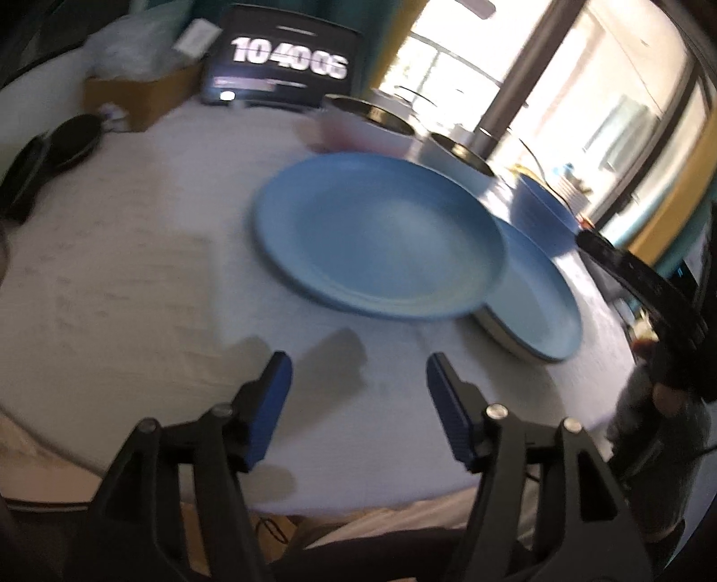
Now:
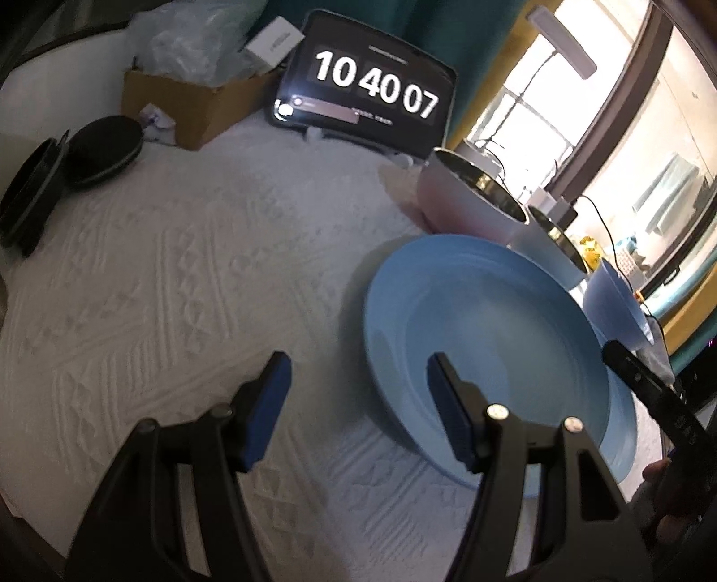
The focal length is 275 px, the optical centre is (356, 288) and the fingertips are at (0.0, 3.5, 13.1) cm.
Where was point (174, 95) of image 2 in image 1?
[124, 92]
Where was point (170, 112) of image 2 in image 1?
[121, 105]
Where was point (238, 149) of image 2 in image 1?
[177, 126]
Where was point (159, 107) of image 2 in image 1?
[113, 103]
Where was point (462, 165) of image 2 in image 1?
[356, 105]
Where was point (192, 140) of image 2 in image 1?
[139, 124]
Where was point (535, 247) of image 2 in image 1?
[439, 161]
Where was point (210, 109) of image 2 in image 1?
[151, 99]
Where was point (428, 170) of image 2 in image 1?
[326, 114]
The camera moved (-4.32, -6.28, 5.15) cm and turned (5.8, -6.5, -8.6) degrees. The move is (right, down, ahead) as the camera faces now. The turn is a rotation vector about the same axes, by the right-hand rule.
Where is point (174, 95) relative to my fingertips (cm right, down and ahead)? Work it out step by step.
Same point in image 1: (124, 92)
Lens distortion: too large to triangulate
Depth: about 15.3 cm
Right of the camera: about -15.7 cm
Down from the camera: about -16.8 cm
Offset = (right, down, depth) - fingertips = (-15.7, -16.8, 15.3) - (0.0, 3.5, 13.1) = (-15.7, -20.3, 2.2) cm
Would closing now pinch that exact spot? no
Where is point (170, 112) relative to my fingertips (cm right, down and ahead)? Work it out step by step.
Same point in image 1: (121, 105)
Lens distortion: too large to triangulate
Depth: about 16.4 cm
Right of the camera: about -16.6 cm
Down from the camera: about -15.8 cm
Offset = (right, down, depth) - fingertips = (-16.6, -15.8, 16.4) - (0.0, 3.5, 13.1) = (-16.6, -19.3, 3.3) cm
Would closing now pinch that exact spot? no
